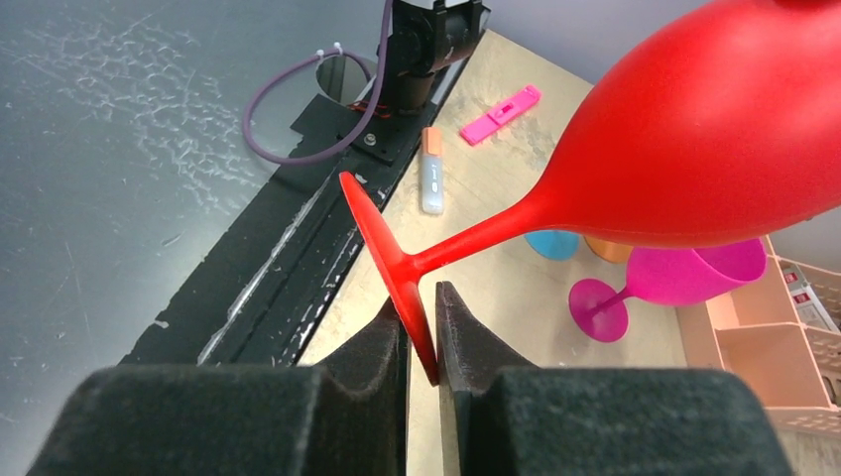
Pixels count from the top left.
Please estimate how far the blue cup at (552, 243) lies ahead of the gripper tips along its pointing axis.
[a] 40.7 cm
[b] 23.5 cm
[b] 23.5 cm

Should the hand be moved left or right to match up with the blue cup at (552, 243)?
[a] right
[b] left
[a] right

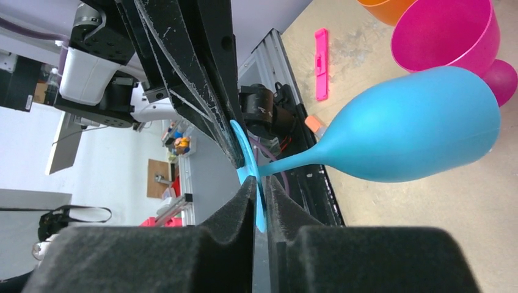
Please estimate how far the orange cup at (385, 15) lies ahead of the gripper tips along its pointing axis.
[a] 23.9 cm
[b] 13.6 cm
[c] 7.8 cm
[d] 41.7 cm
[a] 23.9 cm

Should the hand be moved left or right to match up with the orange cup at (385, 15)?
[a] right
[b] left
[a] right

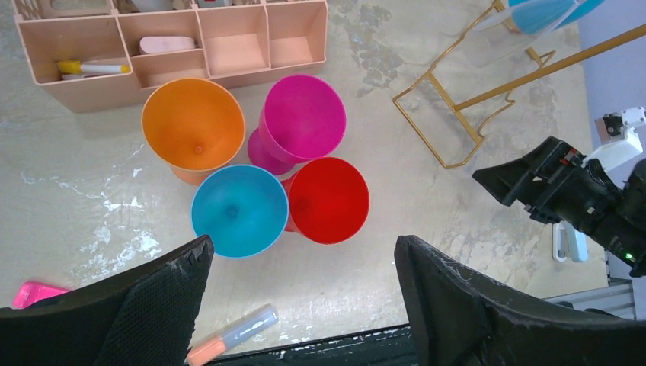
Please estimate how far the orange cup at (191, 114) lies ahead of the gripper tips along its pointing axis.
[a] 19.7 cm
[b] 196.1 cm
[c] 42.4 cm
[d] 91.1 cm
[a] 19.7 cm

Should the hand be moved left or right to match up with the rack at (259, 37)?
[a] right
[b] left
[b] left

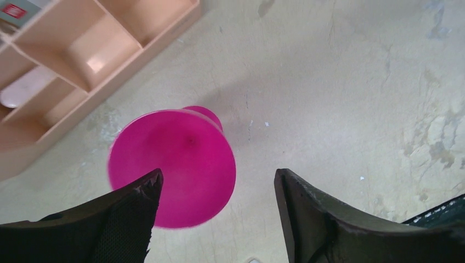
Please estimate how far the pink cup at (171, 141) lies ahead of the gripper tips along its pointing axis.
[a] 12.7 cm
[b] 6.9 cm
[b] 6.9 cm

Should the hand be moved left or right to match up with the pink cup at (171, 141)?
[a] right
[b] left
[b] left

